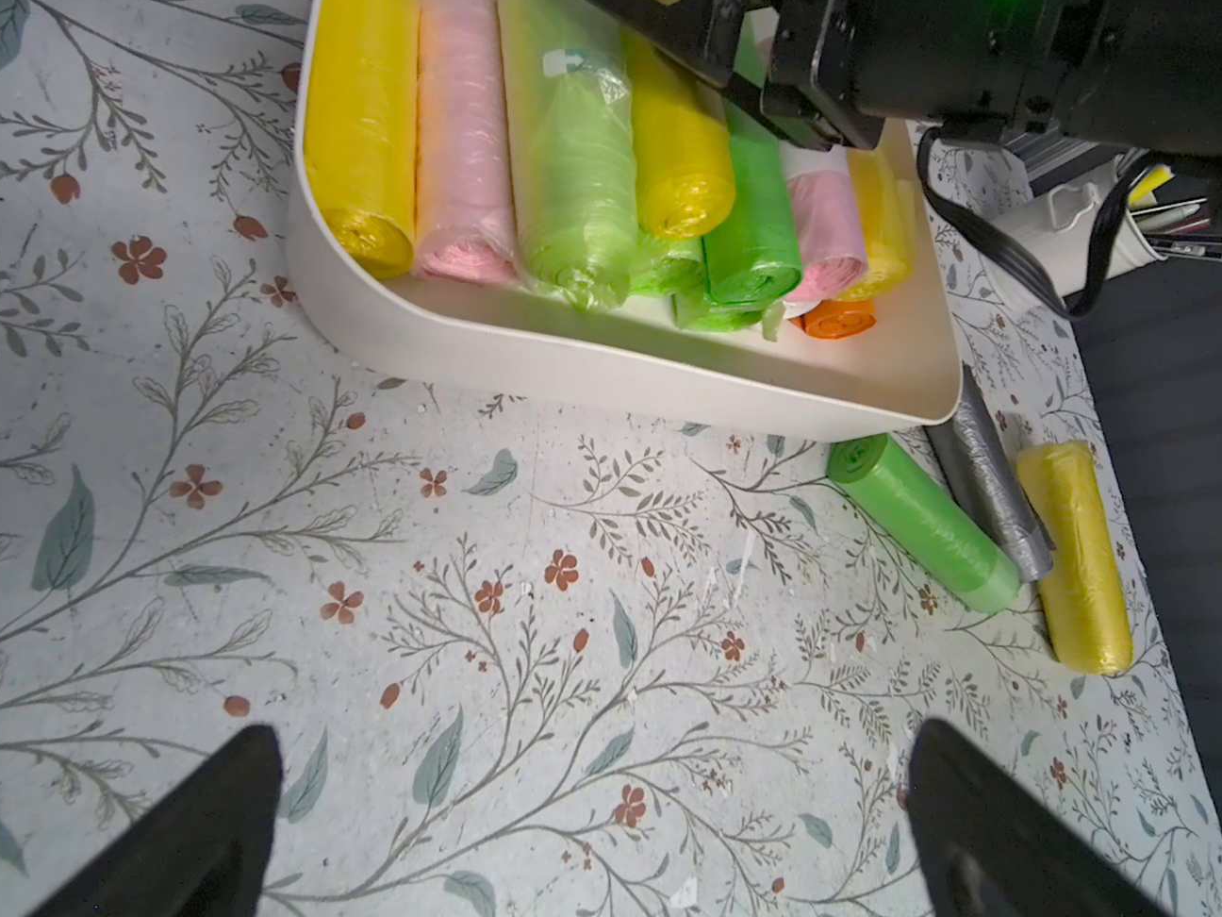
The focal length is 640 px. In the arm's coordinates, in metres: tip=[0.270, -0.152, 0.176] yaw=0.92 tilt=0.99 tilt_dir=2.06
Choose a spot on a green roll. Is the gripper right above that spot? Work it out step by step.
Green roll: at (923, 523)
Going straight down, the gripper lands at: (342, 710)
Error right in the picture: about 0.317 m
Error up in the picture: about 0.088 m
Picture right, in the arm's axes = (cos(yaw), sin(yaw)) = (cos(0.92), sin(0.92)) = (0.606, 0.796)
Picture up, in the arm's axes = (-sin(yaw), cos(yaw)) = (-0.796, 0.606)
Move = error right * picture right + error up * picture up = 0.317 * (0.606, 0.796) + 0.088 * (-0.796, 0.606) = (0.122, 0.306) m
Goal = tip + move = (0.270, -0.152) + (0.122, 0.306) = (0.392, 0.154) m
Length of the move = sqrt(0.122^2 + 0.306^2) = 0.329 m
Lined up (within 0.02 m)? 0.329 >= 0.02, so no
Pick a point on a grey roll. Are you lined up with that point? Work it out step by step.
Grey roll: at (990, 488)
Going straight down, the gripper lands at: (342, 710)
Error right in the picture: about 0.403 m
Error up in the picture: about 0.120 m
Picture right, in the arm's axes = (cos(yaw), sin(yaw)) = (cos(0.92), sin(0.92)) = (0.606, 0.796)
Picture up, in the arm's axes = (-sin(yaw), cos(yaw)) = (-0.796, 0.606)
Move = error right * picture right + error up * picture up = 0.403 * (0.606, 0.796) + 0.120 * (-0.796, 0.606) = (0.149, 0.394) m
Goal = tip + move = (0.270, -0.152) + (0.149, 0.394) = (0.419, 0.242) m
Length of the move = sqrt(0.149^2 + 0.394^2) = 0.421 m
Lined up (within 0.02 m)? 0.421 >= 0.02, so no
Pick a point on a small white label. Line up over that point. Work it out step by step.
Small white label: at (569, 62)
Going straight down, the gripper lands at: (342, 710)
Error right in the picture: about 0.032 m
Error up in the picture: about 0.212 m
Picture right, in the arm's axes = (cos(yaw), sin(yaw)) = (cos(0.92), sin(0.92)) = (0.606, 0.796)
Picture up, in the arm's axes = (-sin(yaw), cos(yaw)) = (-0.796, 0.606)
Move = error right * picture right + error up * picture up = 0.032 * (0.606, 0.796) + 0.212 * (-0.796, 0.606) = (-0.149, 0.154) m
Goal = tip + move = (0.270, -0.152) + (-0.149, 0.154) = (0.121, 0.002) m
Length of the move = sqrt((-0.149)^2 + 0.154^2) = 0.214 m
Lined up before moving (within 0.02 m)? 0.214 >= 0.02, so no
